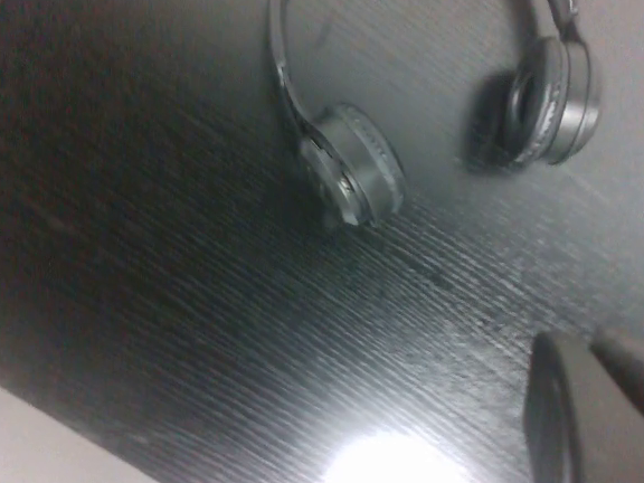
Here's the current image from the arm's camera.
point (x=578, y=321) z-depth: 369 mm
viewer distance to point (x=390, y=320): 355 mm
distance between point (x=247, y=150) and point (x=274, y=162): 15 mm
